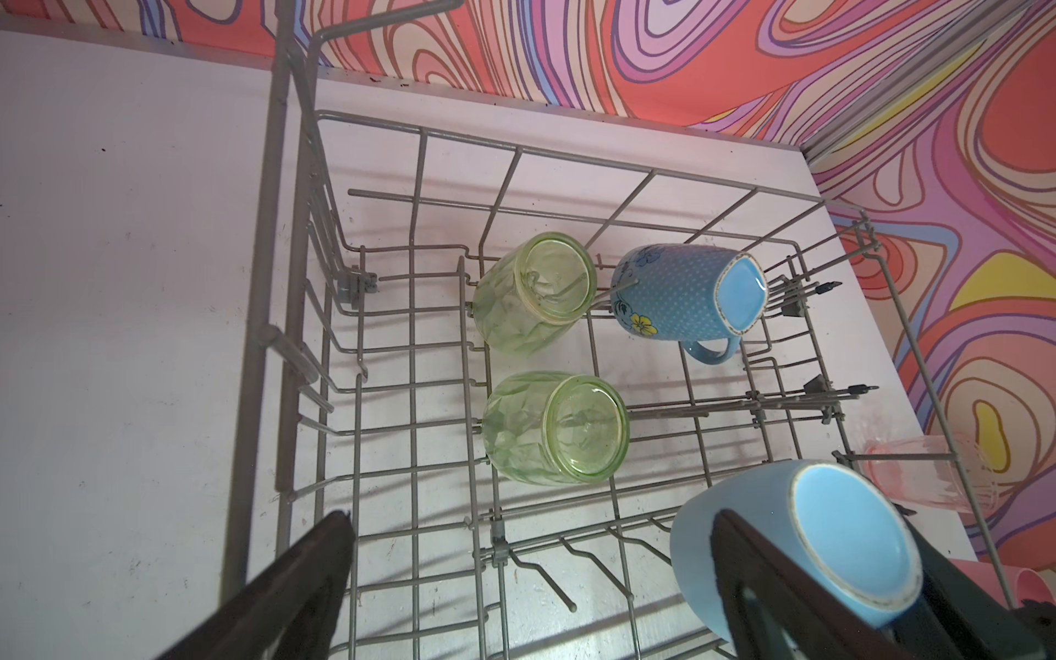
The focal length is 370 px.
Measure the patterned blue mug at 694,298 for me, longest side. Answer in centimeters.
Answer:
11.4 cm.
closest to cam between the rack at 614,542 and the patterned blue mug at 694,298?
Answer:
The patterned blue mug.
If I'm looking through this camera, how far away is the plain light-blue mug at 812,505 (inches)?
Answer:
6.8 in.
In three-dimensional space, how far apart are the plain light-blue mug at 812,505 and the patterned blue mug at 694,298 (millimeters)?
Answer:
135 mm.
